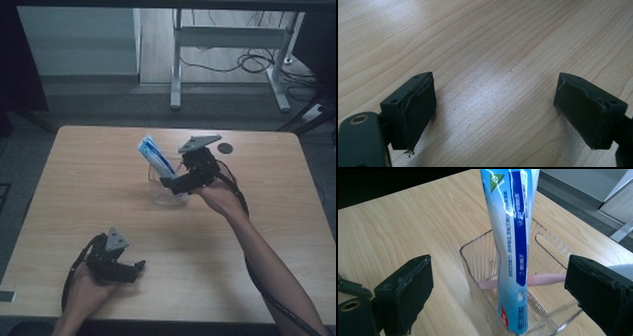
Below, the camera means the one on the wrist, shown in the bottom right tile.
<question>Which has the larger depth value, the spot at x=575, y=245 or the box @ x=477, y=259?</question>
<answer>the spot at x=575, y=245</answer>
<question>How much more depth does the spot at x=453, y=177 have than the toothpaste tube @ x=512, y=245? [centimeters]</question>
<answer>29.4cm</answer>
<question>Need the farther of the spot at x=517, y=328 and the spot at x=391, y=226 from the camera.</question>
<answer>the spot at x=391, y=226</answer>
<question>How far does the spot at x=517, y=197 lie from the point of view of this shot? [centimeters]</question>
<answer>13.5cm</answer>
